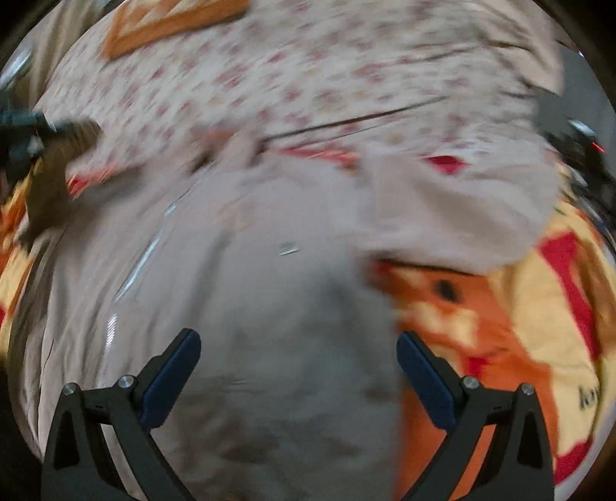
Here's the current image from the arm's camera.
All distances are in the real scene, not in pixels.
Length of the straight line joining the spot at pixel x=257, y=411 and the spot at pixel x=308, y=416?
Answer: Around 1.2 inches.
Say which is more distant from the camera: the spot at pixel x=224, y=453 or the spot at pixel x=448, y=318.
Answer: The spot at pixel x=448, y=318.
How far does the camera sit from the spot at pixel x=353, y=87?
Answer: Around 12.8 inches.
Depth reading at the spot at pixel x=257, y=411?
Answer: Around 4.9 inches.
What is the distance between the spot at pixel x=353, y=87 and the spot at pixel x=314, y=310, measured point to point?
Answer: Around 15.3 inches.
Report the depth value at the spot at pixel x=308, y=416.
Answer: Around 4.8 inches.
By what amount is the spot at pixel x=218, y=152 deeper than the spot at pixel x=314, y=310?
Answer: Around 7.5 inches.
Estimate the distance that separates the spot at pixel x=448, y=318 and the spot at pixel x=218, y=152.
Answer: Around 16.0 inches.
